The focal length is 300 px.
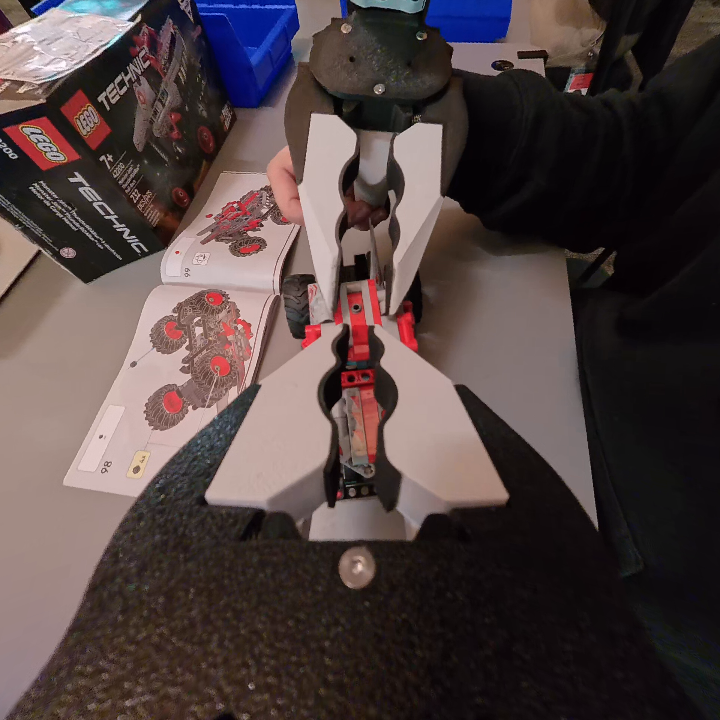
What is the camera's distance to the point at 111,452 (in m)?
0.245

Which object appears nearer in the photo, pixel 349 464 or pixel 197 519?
pixel 197 519

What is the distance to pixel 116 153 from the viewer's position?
10.76 inches

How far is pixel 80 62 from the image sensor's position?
240mm

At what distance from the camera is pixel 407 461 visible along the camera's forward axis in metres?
0.073

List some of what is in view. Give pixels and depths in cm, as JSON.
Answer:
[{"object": "toy truck", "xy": [356, 311], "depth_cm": 16.0}, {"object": "open booklet", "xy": [187, 350], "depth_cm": 28.0}, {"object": "desk", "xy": [487, 350], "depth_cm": 27.2}]

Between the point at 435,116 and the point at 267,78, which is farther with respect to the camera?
the point at 267,78

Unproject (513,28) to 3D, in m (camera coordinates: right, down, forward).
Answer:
(0.291, -0.628, 0.572)

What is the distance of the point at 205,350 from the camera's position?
278 millimetres

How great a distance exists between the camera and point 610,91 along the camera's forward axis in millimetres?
254

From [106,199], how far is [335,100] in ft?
0.826

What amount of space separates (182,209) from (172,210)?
0.019 meters

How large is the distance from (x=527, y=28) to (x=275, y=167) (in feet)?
2.410

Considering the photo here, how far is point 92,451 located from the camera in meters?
0.247

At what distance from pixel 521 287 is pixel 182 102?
0.425 m

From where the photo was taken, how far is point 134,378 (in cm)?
27.3

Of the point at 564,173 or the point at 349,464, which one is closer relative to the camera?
the point at 349,464

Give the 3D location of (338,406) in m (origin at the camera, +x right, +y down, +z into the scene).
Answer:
(-0.011, 0.024, 0.156)
